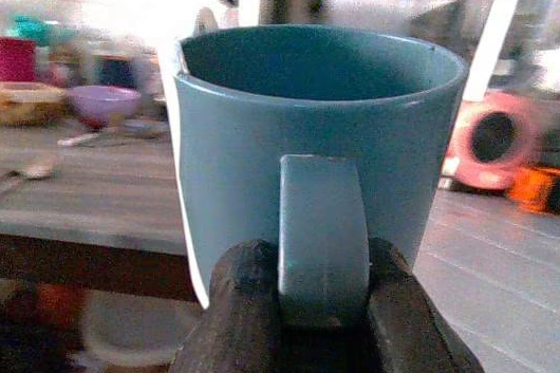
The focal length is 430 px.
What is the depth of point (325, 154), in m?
0.09
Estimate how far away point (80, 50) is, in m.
0.96
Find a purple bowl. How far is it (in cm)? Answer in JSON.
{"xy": [99, 105], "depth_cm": 84.2}
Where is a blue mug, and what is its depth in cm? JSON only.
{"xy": [311, 129], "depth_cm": 8.2}
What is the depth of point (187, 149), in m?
0.10
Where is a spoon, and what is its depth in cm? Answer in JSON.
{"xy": [40, 168], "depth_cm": 55.0}
